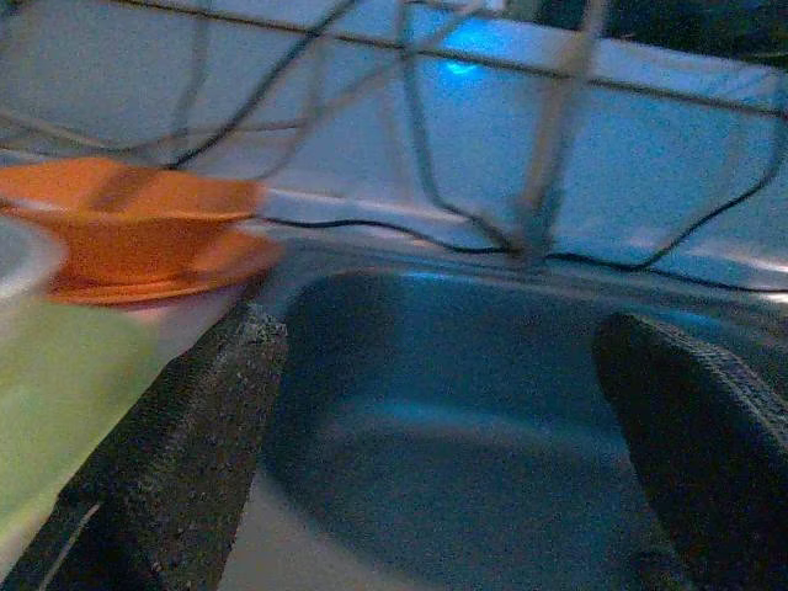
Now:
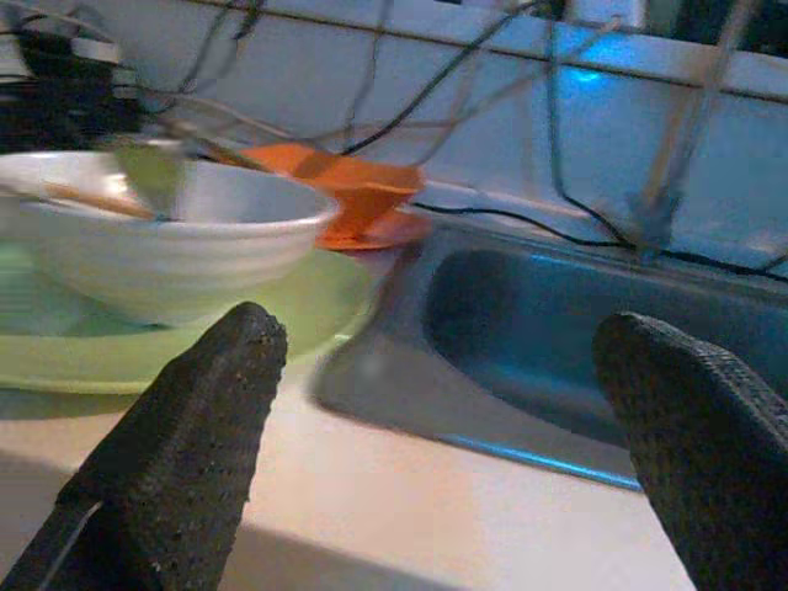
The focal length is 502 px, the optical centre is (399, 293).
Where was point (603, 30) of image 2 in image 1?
[463, 13]
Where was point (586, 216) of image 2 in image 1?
[465, 221]
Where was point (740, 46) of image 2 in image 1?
[603, 32]
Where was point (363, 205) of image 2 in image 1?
[169, 238]
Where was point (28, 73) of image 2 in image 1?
out of view
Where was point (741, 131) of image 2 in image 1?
[613, 123]
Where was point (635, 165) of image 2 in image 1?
[511, 163]
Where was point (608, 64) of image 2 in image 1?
[473, 53]
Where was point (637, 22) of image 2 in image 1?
[497, 4]
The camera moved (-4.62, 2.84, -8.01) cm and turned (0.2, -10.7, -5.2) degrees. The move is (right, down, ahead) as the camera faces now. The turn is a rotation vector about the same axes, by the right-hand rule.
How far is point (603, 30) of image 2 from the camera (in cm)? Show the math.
In image 1: (463, 13)
Lens distortion: small
Corrected for the turn = (463, 13) rotated by (-0.2, 10.7, 5.2) degrees = (588, 14)
Disparity in y = 14 - 30 = -16 px
Pixels from centre = 14 - 293 = -279 px
Depth = (focal length * move down - pixels from centre * move ahead) / disparity = (502 * 2.84 - (-279) * (-8.01)) / (-16) = (1425.68 - 2234.79) / (-16) = -809.11 / (-16) = 50.6 cm
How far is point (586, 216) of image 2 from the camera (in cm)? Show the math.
In image 1: (465, 221)
Lens distortion: small
Corrected for the turn = (465, 221) rotated by (-0.2, 10.7, 5.2) degrees = (570, 231)
Disparity in x = 570 - 586 = -16 px
Pixels from centre = 570 - 399 = 171 px
Depth = (focal length * move right - pixels from centre * move ahead) / disparity = (502 * (-4.62) - 171 * (-8.01)) / (-16) = (-2319.24 - (-1369.71)) / (-16) = -949.53 / (-16) = 59.3 cm
